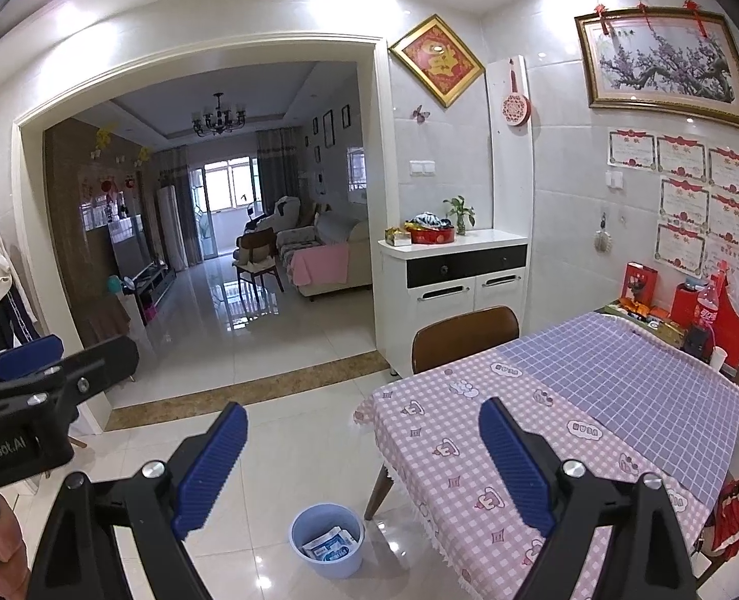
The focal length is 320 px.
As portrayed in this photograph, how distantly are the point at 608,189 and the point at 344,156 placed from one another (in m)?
3.120

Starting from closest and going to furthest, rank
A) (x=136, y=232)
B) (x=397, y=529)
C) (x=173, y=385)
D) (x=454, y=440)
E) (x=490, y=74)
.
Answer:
(x=454, y=440), (x=397, y=529), (x=490, y=74), (x=173, y=385), (x=136, y=232)

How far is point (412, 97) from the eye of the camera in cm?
151.0

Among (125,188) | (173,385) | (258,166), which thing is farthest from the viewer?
(258,166)

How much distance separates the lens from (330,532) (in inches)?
34.34

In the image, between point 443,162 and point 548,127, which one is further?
point 443,162

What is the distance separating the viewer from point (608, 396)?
0.636 m

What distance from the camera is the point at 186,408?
1.737 meters

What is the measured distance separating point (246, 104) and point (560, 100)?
12.993ft

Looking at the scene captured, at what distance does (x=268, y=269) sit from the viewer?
11.249 feet

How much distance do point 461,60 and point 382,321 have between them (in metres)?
1.792

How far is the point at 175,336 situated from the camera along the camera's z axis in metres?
2.711

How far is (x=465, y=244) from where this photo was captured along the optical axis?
159.2cm

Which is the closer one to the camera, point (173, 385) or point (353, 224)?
point (173, 385)

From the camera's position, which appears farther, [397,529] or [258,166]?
[258,166]

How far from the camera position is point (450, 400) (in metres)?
0.720

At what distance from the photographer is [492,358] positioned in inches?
34.45

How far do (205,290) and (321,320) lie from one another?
2.153 meters

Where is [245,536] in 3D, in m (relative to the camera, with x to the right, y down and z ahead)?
(-0.509, 0.964, 0.953)

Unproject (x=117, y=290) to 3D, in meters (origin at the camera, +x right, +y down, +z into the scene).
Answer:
(-2.636, -0.146, 2.544)

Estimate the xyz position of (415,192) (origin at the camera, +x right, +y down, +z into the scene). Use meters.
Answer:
(0.261, -0.616, 1.721)

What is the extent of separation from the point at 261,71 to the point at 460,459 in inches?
145.66

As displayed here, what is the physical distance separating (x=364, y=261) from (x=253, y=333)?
1313mm
